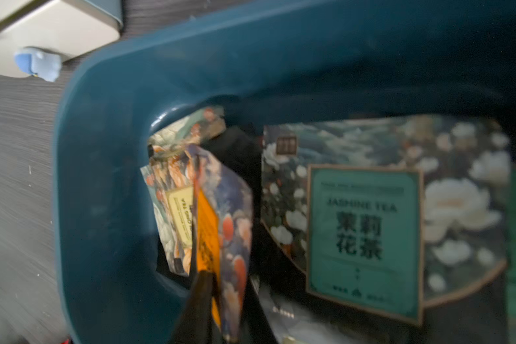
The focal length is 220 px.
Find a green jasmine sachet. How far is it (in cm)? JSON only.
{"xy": [362, 239], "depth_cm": 8.1}
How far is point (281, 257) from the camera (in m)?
0.095
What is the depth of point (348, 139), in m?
0.085
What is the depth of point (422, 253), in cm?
7.3
